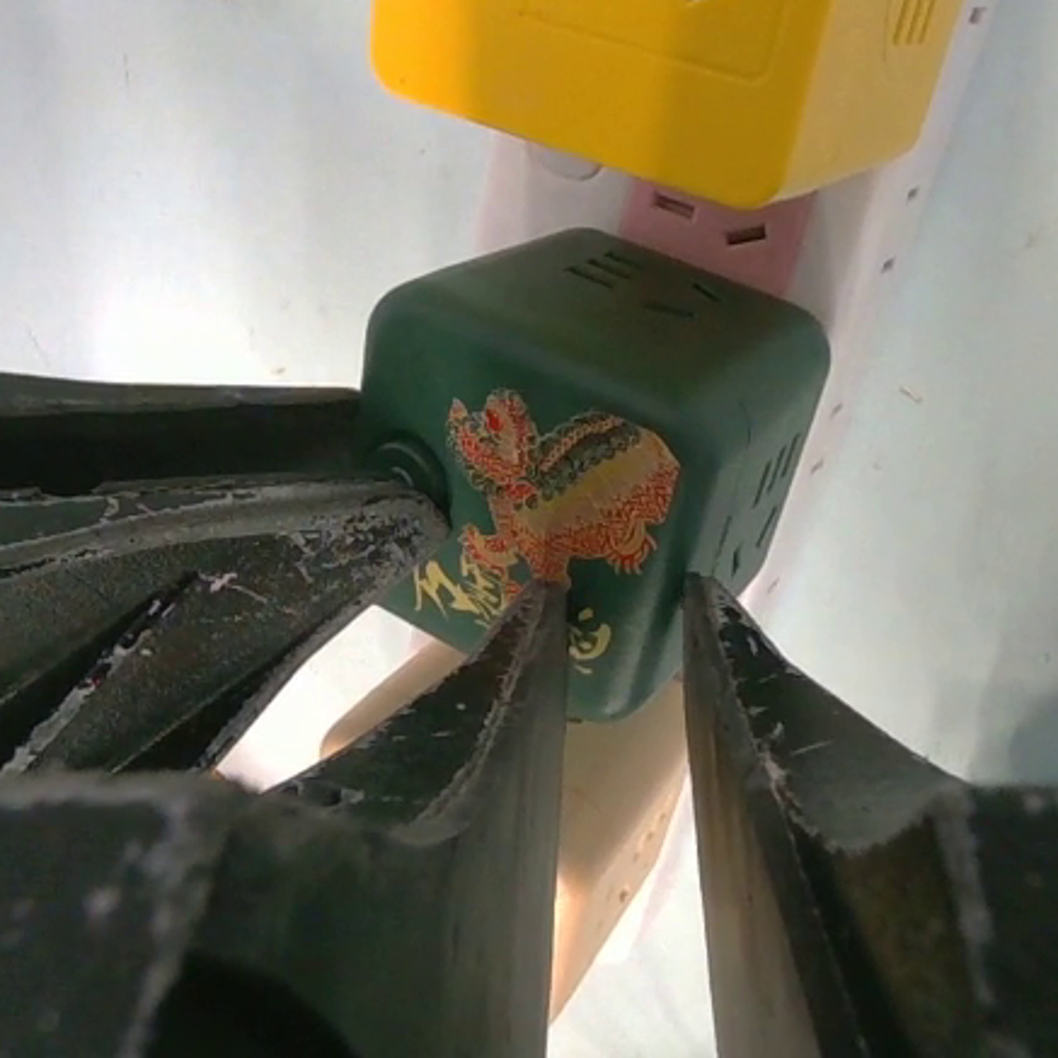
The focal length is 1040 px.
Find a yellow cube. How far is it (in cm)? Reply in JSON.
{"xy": [696, 39], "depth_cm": 11.2}
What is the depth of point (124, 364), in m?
0.324
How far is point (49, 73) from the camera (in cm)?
29.5
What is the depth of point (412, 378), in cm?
14.8
